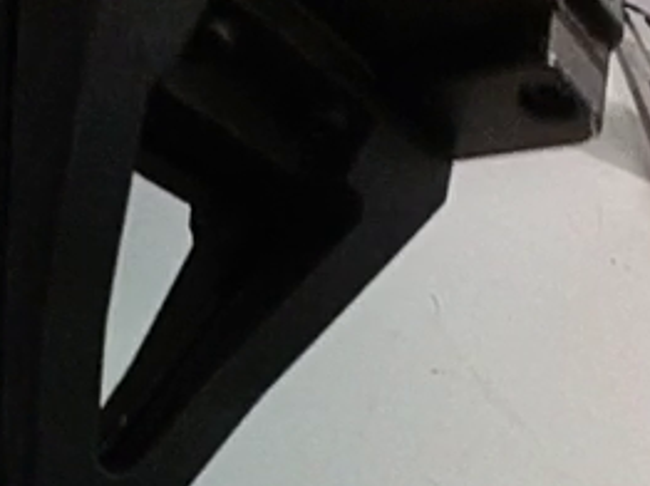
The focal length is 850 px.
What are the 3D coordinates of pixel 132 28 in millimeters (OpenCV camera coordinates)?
(-21, -24, 91)

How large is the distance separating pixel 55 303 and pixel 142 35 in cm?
3.2

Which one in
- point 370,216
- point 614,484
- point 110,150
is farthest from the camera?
point 614,484

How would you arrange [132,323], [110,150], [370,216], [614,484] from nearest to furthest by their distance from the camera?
[110,150] → [370,216] → [132,323] → [614,484]

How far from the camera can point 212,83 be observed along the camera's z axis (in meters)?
0.10

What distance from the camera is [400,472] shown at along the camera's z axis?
25.4cm

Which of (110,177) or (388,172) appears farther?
(388,172)

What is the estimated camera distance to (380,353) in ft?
0.95

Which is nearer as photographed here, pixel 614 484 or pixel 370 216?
pixel 370 216

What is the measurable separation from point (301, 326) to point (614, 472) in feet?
0.72

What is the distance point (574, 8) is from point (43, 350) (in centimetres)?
8.0

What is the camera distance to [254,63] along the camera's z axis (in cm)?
10.6

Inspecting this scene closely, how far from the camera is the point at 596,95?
0.11 m

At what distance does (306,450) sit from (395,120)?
152mm

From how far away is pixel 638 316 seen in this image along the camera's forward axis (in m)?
0.37

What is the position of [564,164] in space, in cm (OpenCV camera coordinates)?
(13.1, -4.3, 44.9)

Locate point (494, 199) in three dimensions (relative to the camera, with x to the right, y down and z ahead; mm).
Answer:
(80, -21, 394)

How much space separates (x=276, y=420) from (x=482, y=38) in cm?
16.9

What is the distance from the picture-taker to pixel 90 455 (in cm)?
9.5

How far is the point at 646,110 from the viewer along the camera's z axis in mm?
556

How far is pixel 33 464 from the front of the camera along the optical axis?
0.09 metres
